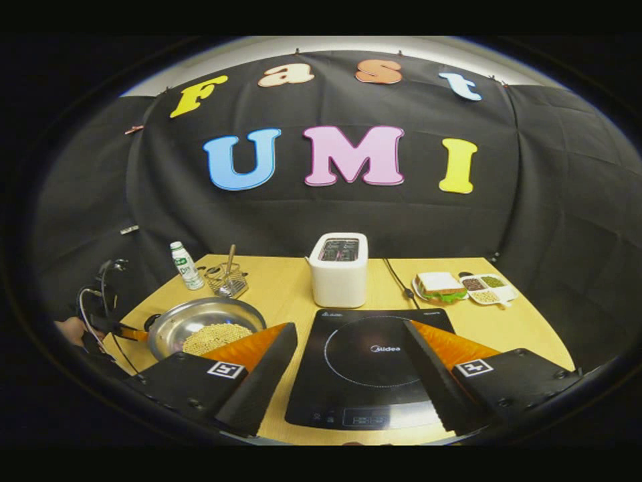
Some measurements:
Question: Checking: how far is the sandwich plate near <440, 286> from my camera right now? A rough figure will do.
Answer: 41 centimeters, roughly.

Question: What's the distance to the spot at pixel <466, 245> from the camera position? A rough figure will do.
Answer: The spot at pixel <466, 245> sits about 71 centimeters away.

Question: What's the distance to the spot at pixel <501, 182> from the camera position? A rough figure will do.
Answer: Roughly 54 centimeters.

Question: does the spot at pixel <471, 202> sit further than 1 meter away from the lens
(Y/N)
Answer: N

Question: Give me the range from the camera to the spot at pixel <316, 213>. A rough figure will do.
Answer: About 76 centimeters.

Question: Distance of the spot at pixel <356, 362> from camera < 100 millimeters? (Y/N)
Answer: N

